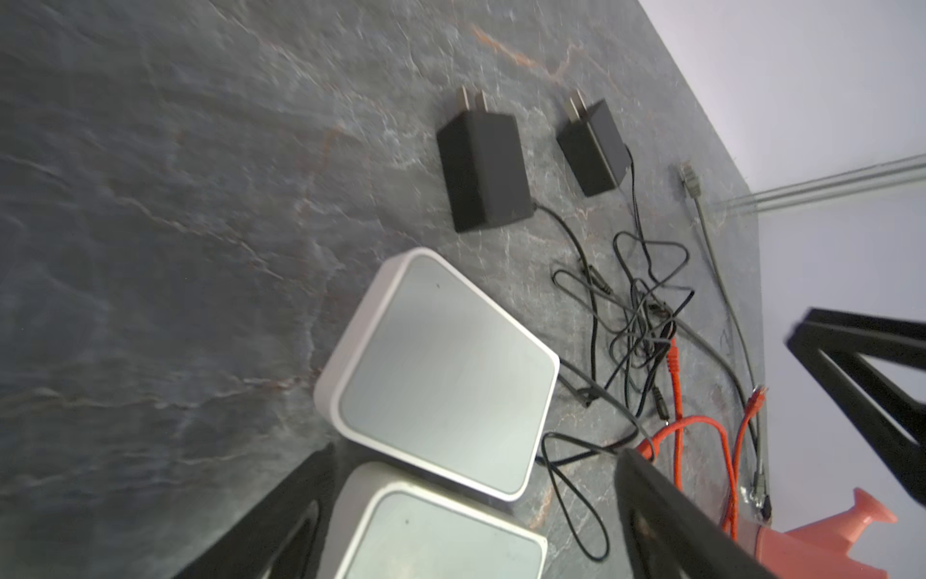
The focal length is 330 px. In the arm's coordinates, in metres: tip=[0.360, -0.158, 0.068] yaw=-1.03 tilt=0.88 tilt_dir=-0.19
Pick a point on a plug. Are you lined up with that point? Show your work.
Plug: at (480, 139)
Going straight down, the gripper lands at: (409, 445)
Error right in the picture ~ 0.029 m
Error up in the picture ~ 0.119 m
Picture right, in the arm's axes = (cos(yaw), sin(yaw)) = (cos(-1.03), sin(-1.03)) = (0.515, -0.857)
Picture up, in the arm's axes = (-sin(yaw), cos(yaw)) = (0.857, 0.515)
Move = error right * picture right + error up * picture up = 0.029 * (0.515, -0.857) + 0.119 * (0.857, 0.515) = (0.117, 0.036) m
New position = tip + move = (0.360, -0.158) + (0.117, 0.036) = (0.477, -0.122) m
Length of the move = sqrt(0.117**2 + 0.036**2) = 0.122 m
Lined up (within 0.02 m)? 0.122 >= 0.02, so no
